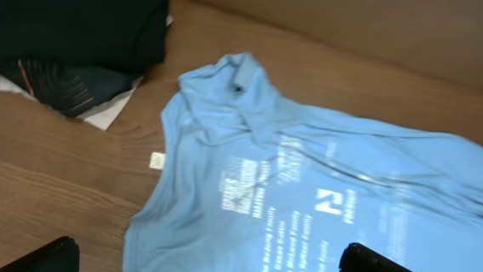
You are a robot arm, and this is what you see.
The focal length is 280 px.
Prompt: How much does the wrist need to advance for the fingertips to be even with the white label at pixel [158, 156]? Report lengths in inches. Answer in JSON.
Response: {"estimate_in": 13.4}

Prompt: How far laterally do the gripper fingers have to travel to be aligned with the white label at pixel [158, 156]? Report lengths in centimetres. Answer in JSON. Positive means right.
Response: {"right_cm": -8.8}

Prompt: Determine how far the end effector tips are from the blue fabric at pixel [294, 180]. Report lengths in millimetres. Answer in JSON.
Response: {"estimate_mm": 398}

